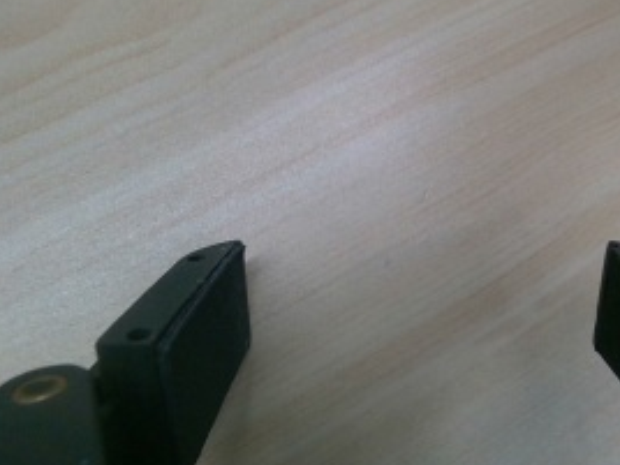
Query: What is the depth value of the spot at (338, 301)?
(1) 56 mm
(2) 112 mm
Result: 2
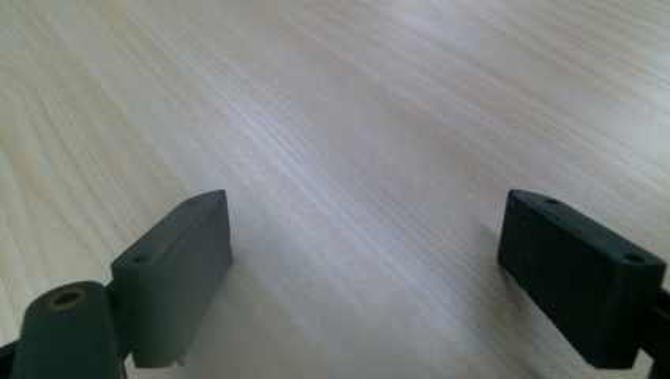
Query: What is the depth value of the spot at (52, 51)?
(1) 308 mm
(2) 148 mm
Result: 2
